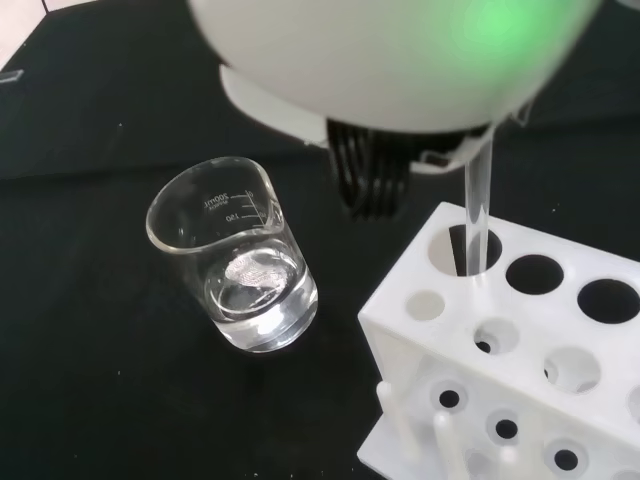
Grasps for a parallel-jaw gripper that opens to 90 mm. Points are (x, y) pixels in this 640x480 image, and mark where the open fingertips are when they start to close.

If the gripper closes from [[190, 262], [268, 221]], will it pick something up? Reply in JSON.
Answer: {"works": false, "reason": "too_narrow"}

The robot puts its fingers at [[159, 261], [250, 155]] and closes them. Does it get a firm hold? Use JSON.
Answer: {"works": false, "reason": "slips"}

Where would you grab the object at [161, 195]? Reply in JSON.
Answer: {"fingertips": [[154, 280], [299, 199]]}

